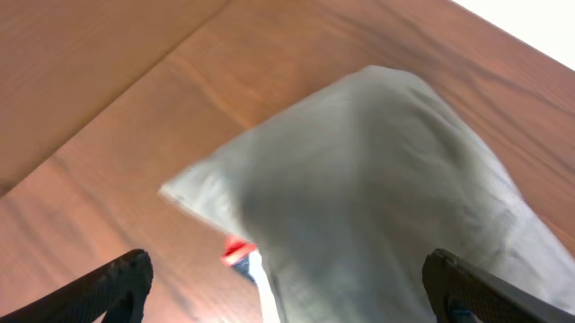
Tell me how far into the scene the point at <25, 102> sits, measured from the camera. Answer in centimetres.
Its depth is about 36.0 centimetres.
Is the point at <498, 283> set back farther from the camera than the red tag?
Nope.
